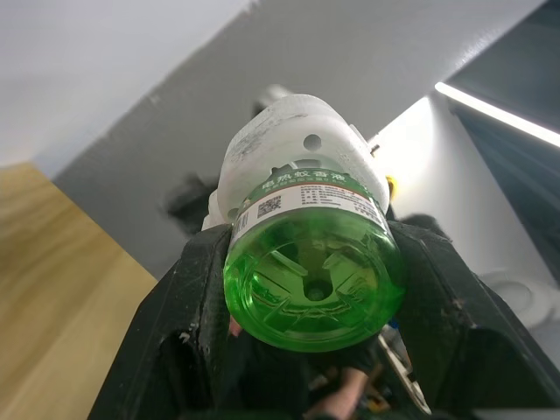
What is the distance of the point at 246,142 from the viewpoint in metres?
0.127

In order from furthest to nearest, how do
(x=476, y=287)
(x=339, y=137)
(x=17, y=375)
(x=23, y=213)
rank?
(x=23, y=213)
(x=17, y=375)
(x=339, y=137)
(x=476, y=287)

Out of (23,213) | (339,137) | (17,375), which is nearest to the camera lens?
(339,137)

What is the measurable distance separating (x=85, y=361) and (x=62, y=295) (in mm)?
82

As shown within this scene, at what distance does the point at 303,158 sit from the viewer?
0.377 ft

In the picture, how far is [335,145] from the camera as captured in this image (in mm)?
115

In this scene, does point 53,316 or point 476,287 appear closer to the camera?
point 476,287

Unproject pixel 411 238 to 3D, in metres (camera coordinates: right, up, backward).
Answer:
(0.030, -0.007, -0.080)

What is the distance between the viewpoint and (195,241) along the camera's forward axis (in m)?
0.084

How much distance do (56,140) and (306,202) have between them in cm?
55.5

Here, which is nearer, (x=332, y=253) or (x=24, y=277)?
(x=332, y=253)

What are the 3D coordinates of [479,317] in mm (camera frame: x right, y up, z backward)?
(35, -19, -60)

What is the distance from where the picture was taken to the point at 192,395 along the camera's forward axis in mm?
64

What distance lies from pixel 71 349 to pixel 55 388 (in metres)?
0.047

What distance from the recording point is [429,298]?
0.228ft

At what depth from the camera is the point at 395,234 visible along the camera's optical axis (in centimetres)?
8.6

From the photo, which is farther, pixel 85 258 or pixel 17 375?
pixel 85 258

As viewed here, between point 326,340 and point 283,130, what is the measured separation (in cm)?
6.6

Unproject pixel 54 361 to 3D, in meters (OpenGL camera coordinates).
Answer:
(-0.218, -0.149, -0.334)

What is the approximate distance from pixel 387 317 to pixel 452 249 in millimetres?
23

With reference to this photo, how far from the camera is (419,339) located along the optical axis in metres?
0.074

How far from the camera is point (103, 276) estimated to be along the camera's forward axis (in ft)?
1.560
